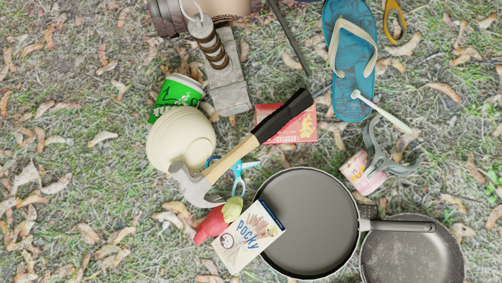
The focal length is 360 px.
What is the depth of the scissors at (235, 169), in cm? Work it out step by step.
Edges: (204, 164), (260, 164)
True size across the line of sight: about 11.8 cm
Size in pixels = 260 - 204 = 56 px
Distance = focal length * true size / size in pixels = 360 * 11.8 / 56 = 75.9 cm
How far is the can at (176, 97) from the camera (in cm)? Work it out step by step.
Edges: (172, 73), (148, 130)
True size across the line of sight: about 13.5 cm
Size in pixels = sqrt((172 - 148)^2 + (130 - 73)^2) = 62 px
Distance = focal length * true size / size in pixels = 360 * 13.5 / 62 = 78.4 cm
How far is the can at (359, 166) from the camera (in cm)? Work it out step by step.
Edges: (350, 157), (377, 188)
True size across the line of sight: about 8.3 cm
Size in pixels = sqrt((377 - 350)^2 + (188 - 157)^2) = 41 px
Distance = focal length * true size / size in pixels = 360 * 8.3 / 41 = 72.9 cm
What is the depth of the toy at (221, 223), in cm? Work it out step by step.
Edges: (194, 242), (241, 197)
True size across the line of sight: about 13.6 cm
Size in pixels = sqrt((241 - 194)^2 + (242 - 197)^2) = 65 px
Distance = focal length * true size / size in pixels = 360 * 13.6 / 65 = 75.3 cm
